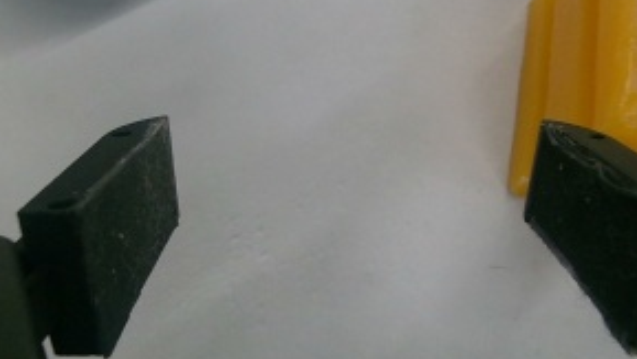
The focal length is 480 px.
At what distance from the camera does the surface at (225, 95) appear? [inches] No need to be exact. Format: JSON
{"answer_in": 8}
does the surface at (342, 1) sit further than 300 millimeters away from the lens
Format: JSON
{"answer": false}
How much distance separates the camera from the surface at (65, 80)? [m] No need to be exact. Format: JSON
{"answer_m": 0.19}
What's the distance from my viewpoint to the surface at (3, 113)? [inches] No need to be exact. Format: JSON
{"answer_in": 7}
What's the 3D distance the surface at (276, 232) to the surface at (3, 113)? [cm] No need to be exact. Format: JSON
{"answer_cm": 12}
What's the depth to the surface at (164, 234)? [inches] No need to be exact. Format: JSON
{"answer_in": 4}
